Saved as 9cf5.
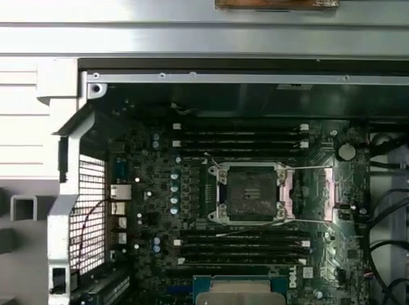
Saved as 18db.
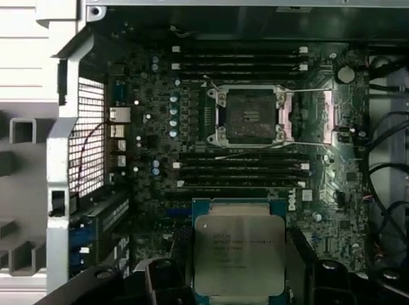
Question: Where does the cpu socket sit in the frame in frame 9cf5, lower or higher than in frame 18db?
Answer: Lower

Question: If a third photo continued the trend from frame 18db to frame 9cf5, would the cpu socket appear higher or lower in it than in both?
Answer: Lower

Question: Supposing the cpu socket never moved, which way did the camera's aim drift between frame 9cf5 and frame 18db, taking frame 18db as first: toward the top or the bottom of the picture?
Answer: The top

